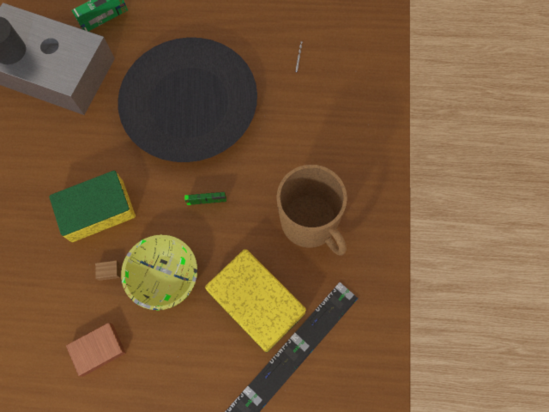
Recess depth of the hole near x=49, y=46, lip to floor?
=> 1.8 cm
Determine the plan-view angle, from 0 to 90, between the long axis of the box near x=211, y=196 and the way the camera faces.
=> 89 deg
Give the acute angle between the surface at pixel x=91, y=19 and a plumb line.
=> 0 deg
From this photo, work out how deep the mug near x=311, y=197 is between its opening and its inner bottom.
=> 9.7 cm
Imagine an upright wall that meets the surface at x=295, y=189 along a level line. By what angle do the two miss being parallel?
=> 3 deg
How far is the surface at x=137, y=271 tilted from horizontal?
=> 46 deg
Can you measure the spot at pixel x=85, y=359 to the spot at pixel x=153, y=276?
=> 13.6 cm
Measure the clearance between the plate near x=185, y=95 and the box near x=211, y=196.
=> 5.1 cm
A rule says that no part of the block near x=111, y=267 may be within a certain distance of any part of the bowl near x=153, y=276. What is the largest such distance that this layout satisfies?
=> 1.4 cm
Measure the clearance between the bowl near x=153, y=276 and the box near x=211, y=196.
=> 5.7 cm
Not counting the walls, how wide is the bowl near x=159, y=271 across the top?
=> 9.2 cm
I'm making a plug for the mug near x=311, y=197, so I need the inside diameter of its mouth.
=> 7.9 cm
